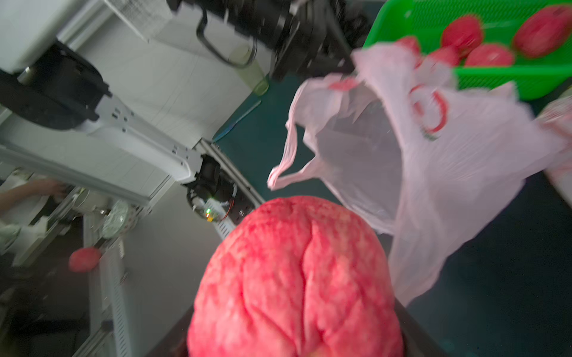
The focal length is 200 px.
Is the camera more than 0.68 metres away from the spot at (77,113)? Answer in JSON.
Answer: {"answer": false}
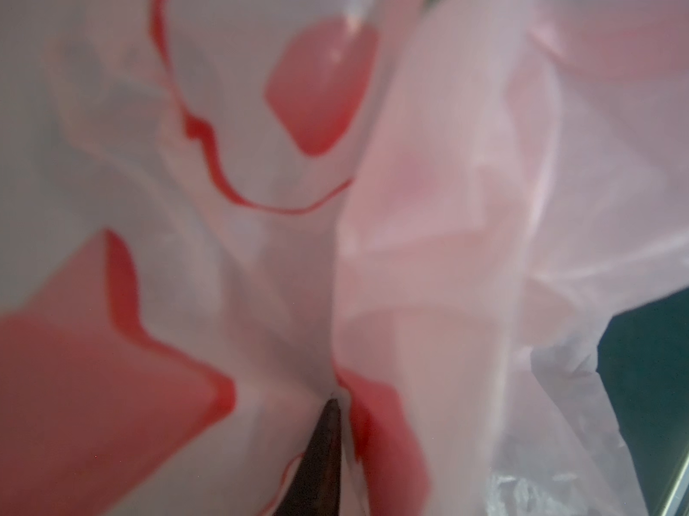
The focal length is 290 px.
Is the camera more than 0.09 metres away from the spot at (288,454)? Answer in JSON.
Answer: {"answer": true}
